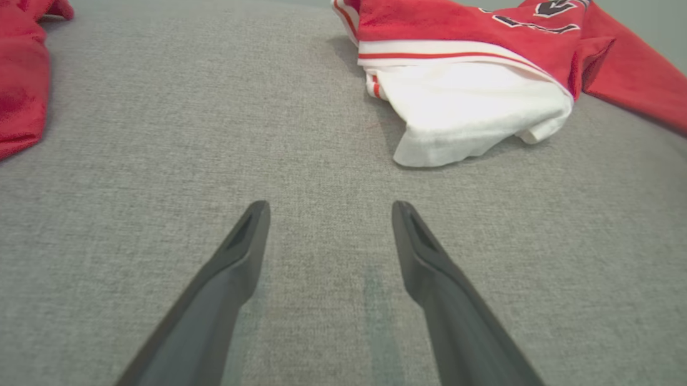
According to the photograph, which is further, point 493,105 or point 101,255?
point 493,105

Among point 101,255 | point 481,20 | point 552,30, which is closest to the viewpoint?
point 101,255

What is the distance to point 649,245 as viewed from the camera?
0.549 feet

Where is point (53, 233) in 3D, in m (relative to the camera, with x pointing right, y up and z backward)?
(-0.119, -0.017, -0.113)

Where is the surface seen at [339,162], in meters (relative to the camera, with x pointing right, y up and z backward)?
(-0.002, 0.017, -0.163)

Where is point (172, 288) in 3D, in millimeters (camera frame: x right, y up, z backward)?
(-65, -37, -111)

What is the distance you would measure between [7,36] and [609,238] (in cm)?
34.9

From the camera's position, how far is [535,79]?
202 millimetres

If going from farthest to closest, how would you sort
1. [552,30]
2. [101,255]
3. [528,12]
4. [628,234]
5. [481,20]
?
[528,12] → [552,30] → [481,20] → [628,234] → [101,255]

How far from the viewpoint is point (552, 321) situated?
0.132m

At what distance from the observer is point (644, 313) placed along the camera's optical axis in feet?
0.467

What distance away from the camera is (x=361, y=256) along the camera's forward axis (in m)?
0.133

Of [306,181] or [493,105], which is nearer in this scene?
[306,181]

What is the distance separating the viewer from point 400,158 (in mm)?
166

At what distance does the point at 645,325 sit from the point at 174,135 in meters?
0.246

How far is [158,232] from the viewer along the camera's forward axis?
0.123 metres

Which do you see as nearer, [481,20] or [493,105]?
[493,105]

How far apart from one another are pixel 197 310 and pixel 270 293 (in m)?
0.056

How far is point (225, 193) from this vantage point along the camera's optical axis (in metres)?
0.140

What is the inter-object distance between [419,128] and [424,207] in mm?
40

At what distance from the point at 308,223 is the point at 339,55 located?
161 mm

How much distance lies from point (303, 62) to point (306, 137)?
8.4cm

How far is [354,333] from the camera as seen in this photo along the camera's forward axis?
0.377 feet
